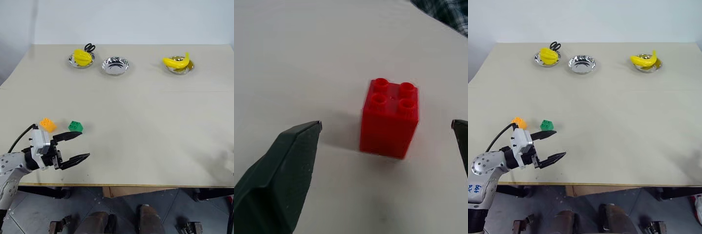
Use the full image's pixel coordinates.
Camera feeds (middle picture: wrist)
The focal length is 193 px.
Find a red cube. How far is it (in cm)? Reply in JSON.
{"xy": [390, 119], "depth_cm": 10.7}
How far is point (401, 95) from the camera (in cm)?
11.9
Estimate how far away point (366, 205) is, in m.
0.107
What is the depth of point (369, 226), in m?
0.098
